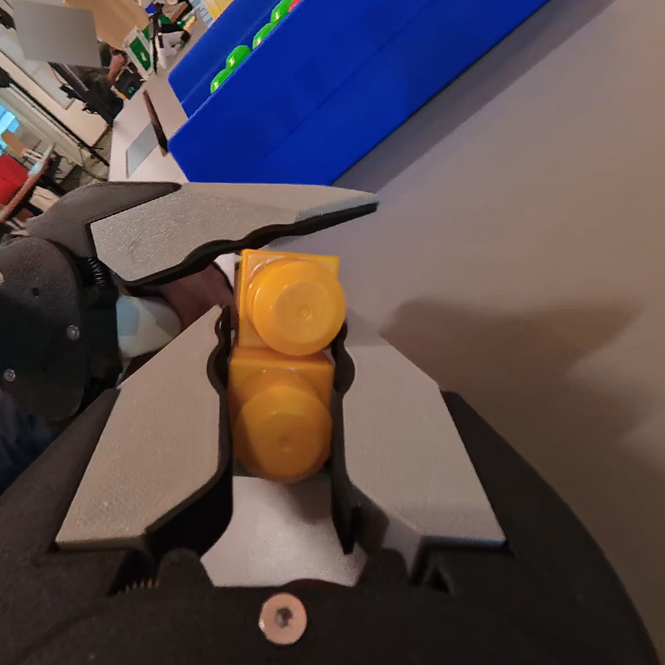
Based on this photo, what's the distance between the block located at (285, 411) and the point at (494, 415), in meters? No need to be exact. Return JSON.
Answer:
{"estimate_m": 0.09}
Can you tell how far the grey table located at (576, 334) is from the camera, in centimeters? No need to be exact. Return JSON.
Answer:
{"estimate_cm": 16}
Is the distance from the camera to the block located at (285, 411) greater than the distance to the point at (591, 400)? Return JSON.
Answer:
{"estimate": false}
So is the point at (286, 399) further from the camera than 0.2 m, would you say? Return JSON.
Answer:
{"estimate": false}
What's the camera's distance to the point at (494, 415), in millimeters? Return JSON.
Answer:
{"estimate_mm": 156}
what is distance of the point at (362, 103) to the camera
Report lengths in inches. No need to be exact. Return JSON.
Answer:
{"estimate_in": 11}
